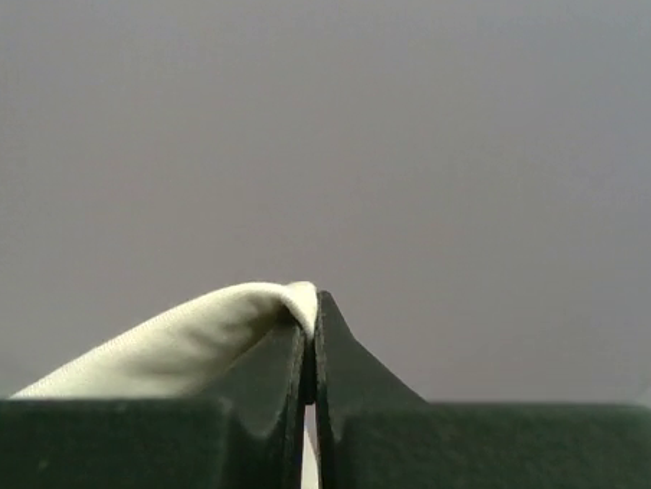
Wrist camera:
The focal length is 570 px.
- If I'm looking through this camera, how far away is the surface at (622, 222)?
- about 0.578 m
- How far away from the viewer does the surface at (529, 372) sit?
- about 0.678 m
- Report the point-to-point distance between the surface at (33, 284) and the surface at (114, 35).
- about 0.338 m
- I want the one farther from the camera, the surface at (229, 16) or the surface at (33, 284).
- the surface at (33, 284)
